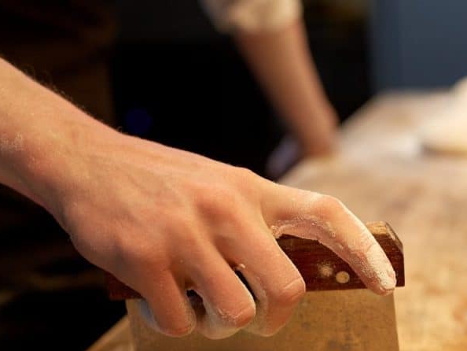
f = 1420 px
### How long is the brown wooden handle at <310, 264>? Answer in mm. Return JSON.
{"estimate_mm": 156}

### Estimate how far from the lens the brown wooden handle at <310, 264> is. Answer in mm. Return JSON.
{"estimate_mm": 749}

